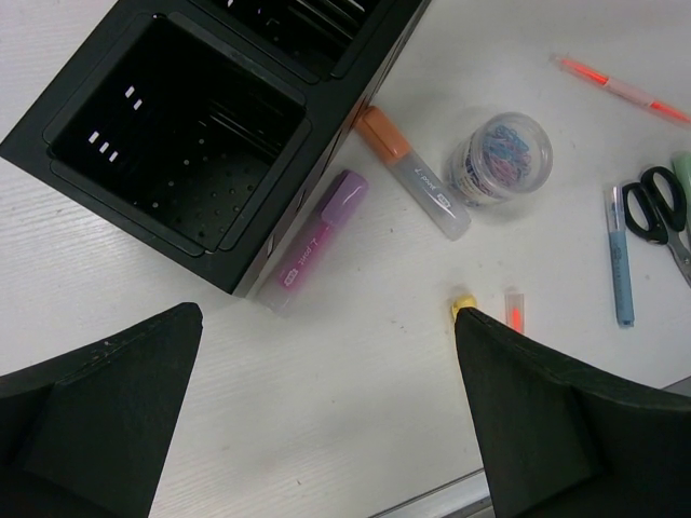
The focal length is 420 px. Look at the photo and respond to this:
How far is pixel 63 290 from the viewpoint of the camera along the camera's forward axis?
27.4cm

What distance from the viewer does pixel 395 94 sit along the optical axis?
0.332 m

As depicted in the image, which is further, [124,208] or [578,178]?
[578,178]

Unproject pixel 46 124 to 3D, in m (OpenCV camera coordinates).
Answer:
(-0.115, -0.055, 0.163)

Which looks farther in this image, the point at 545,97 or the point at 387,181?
the point at 545,97

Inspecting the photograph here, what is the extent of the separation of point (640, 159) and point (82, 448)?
0.447 meters

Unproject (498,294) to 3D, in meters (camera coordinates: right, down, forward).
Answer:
(0.124, 0.022, 0.333)

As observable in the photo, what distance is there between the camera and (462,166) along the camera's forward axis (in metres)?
0.303

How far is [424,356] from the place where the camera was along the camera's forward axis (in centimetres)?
31.7

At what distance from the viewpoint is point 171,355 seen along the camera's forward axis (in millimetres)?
125

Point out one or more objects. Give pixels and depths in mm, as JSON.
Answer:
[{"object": "purple marker", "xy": [315, 240], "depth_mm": 296}]

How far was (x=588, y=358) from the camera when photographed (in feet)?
1.124

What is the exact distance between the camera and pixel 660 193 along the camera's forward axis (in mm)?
359

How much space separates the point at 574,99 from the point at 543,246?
13.5 centimetres

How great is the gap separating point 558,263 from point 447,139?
0.137 meters

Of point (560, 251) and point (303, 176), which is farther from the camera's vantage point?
point (560, 251)

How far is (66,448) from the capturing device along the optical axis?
7.8 cm

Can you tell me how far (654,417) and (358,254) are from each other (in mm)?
263
